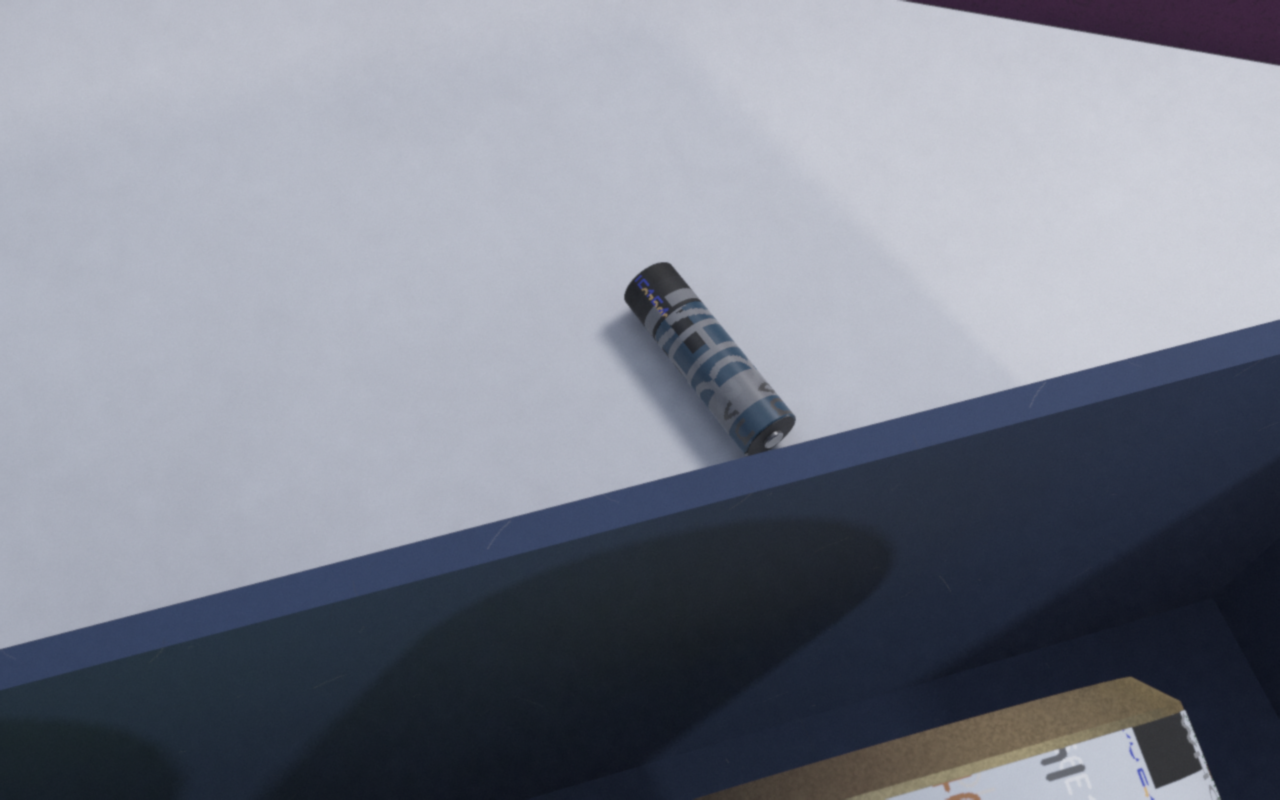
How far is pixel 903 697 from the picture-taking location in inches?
10.39

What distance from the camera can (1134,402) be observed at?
0.168 metres

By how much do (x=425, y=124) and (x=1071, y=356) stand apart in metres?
0.175

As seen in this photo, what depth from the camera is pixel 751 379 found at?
28.8 cm

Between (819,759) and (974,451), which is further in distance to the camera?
(819,759)

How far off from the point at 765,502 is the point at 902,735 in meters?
0.120

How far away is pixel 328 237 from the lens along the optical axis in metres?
0.323

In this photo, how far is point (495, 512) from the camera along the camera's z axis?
0.939 feet

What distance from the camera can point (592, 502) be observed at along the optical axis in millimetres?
155

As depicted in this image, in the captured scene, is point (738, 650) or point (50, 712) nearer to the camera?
point (50, 712)

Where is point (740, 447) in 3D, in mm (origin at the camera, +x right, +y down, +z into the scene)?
(22, 11, 288)

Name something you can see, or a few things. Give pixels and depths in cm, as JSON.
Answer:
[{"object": "battery", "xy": [709, 359], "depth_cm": 29.1}]

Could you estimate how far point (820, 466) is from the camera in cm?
15.9

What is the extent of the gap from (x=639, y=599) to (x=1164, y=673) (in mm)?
145

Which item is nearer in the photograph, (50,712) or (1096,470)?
(50,712)

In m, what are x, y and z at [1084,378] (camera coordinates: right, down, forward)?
(0.057, -0.003, 0.166)

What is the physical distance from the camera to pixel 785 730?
260 millimetres

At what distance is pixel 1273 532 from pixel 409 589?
6.84 inches
